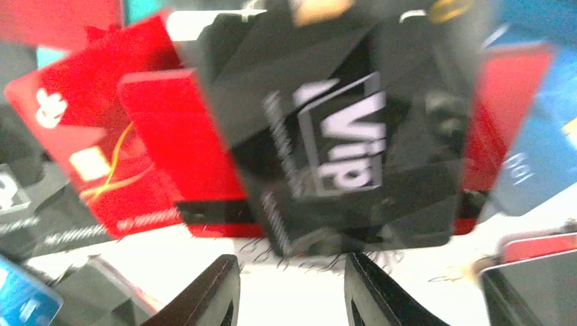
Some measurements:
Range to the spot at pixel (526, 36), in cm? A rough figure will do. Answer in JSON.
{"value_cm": 6}
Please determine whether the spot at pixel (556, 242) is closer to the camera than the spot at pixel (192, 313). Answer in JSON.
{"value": false}
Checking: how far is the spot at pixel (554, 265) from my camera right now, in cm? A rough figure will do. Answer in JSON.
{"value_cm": 8}
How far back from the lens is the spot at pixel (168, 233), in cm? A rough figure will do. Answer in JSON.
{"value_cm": 9}
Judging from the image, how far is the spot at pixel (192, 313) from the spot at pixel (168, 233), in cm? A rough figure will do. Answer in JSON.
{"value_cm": 4}
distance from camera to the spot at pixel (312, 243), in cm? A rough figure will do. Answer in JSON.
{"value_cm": 8}
